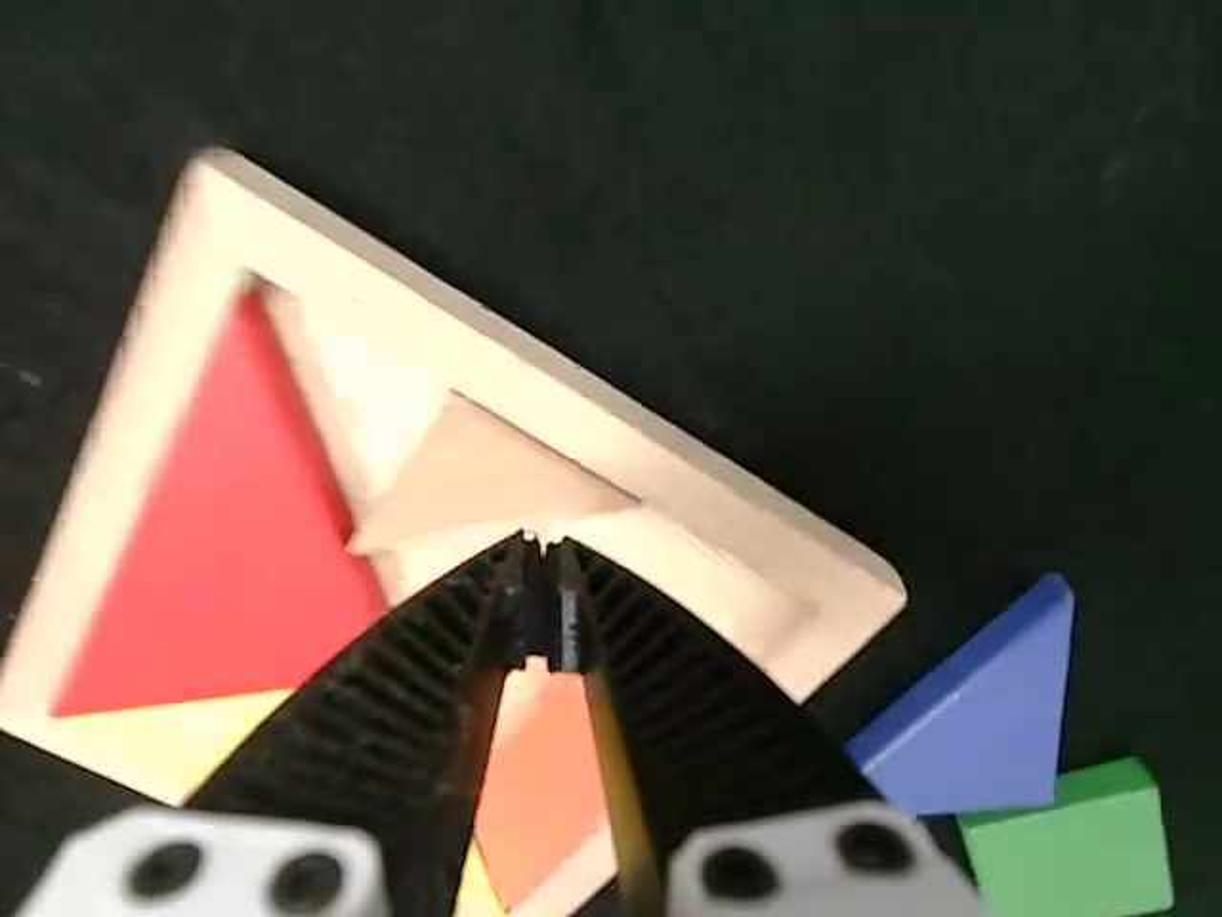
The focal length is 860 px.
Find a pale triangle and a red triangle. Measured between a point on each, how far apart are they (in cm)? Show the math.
Pale triangle: pixel (478, 490), depth ≈ 13.9 cm
Red triangle: pixel (212, 518), depth ≈ 14.1 cm
Difference across the image ≈ 4.4 cm
Depth difference = 14.1 - 13.9 = 0.2 cm
Total distance = √(difference across the image² + depth difference²) = √(4.4² + 0.2²) = 4.4 cm
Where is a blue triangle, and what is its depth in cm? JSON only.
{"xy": [980, 711], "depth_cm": 14.9}
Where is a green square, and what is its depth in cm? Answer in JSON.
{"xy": [1070, 841], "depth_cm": 16.4}
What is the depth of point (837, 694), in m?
0.161
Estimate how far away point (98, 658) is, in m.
0.155
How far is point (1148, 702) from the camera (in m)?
0.159
